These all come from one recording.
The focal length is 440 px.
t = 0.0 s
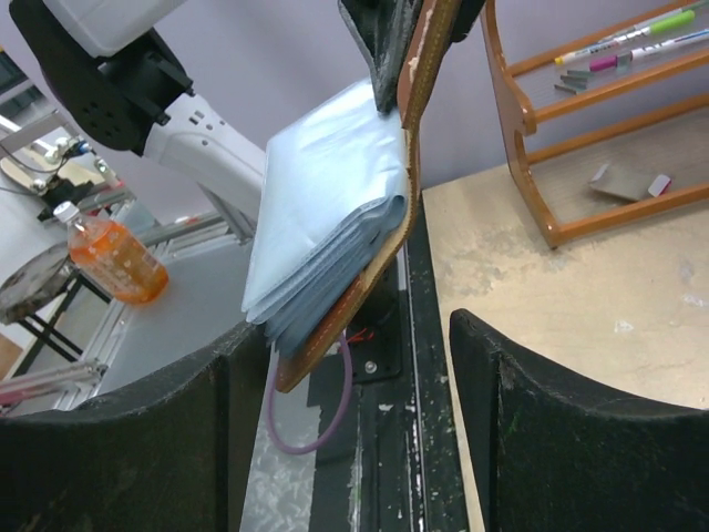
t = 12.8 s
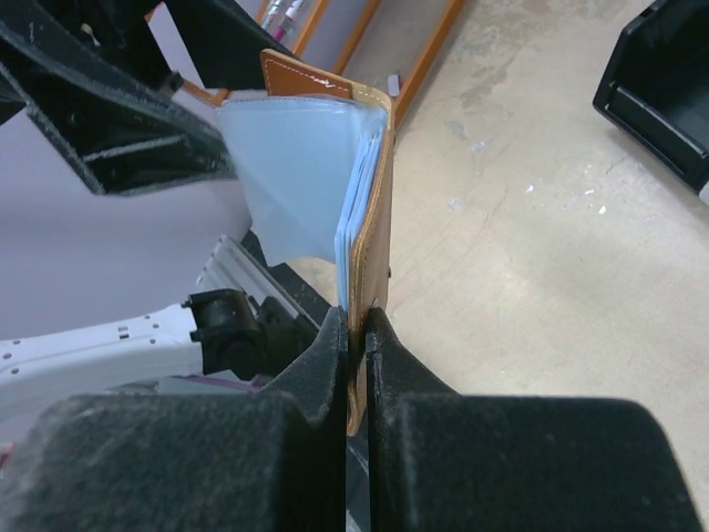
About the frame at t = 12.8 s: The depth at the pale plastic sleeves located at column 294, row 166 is 18cm.
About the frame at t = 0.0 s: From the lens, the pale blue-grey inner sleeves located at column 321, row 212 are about 12cm away.
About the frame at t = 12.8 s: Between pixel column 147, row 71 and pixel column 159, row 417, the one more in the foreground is pixel column 159, row 417.
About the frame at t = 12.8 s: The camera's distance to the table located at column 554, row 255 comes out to 39cm.
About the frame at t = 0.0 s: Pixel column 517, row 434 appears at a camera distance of 8cm.
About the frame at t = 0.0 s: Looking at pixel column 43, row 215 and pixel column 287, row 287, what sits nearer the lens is pixel column 287, row 287.
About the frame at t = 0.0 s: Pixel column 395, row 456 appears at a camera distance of 43cm.
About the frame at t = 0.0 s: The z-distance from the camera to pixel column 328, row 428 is 47cm.
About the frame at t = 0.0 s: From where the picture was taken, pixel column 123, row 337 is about 74cm away.
